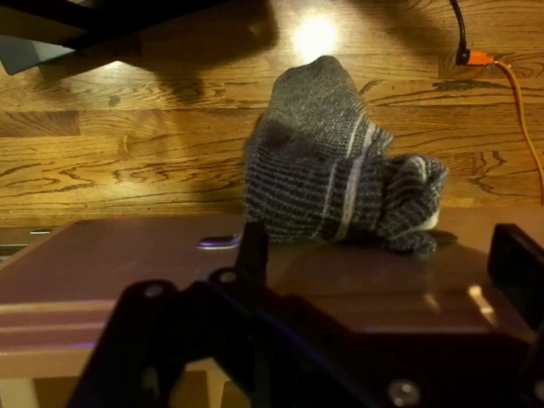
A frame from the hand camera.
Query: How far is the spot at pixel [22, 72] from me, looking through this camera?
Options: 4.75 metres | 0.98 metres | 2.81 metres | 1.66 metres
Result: 0.98 metres
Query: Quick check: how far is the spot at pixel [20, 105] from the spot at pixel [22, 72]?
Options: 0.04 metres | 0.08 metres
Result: 0.08 metres
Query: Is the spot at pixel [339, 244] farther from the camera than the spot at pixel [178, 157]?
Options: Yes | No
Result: No
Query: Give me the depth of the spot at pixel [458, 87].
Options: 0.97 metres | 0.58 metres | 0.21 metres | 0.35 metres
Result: 0.97 metres
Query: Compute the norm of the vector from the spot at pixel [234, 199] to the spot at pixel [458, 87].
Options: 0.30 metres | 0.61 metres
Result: 0.61 metres
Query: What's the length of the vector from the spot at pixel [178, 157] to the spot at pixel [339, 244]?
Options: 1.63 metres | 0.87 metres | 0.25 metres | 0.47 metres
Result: 0.87 metres
